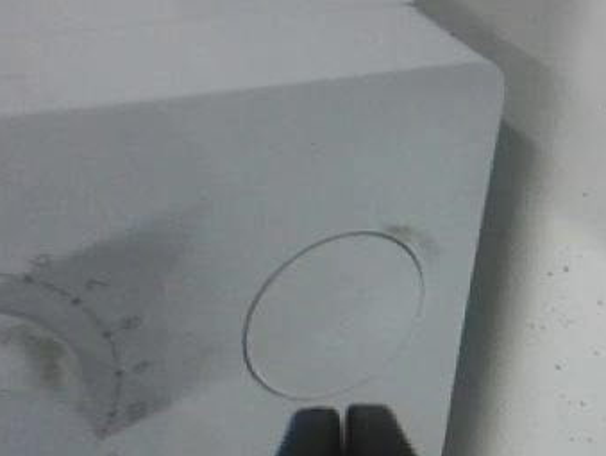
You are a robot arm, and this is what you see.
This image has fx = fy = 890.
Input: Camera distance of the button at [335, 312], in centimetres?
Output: The camera is 15.7 centimetres from the button at [335, 312].
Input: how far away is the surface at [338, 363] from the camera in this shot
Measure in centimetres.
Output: Around 16.3 centimetres.
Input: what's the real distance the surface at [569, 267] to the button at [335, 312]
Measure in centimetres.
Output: It's about 4.7 centimetres.
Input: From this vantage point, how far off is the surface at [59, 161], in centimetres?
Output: That's 12.3 centimetres.
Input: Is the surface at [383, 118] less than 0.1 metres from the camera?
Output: no
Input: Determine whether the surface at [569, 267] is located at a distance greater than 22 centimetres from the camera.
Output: no
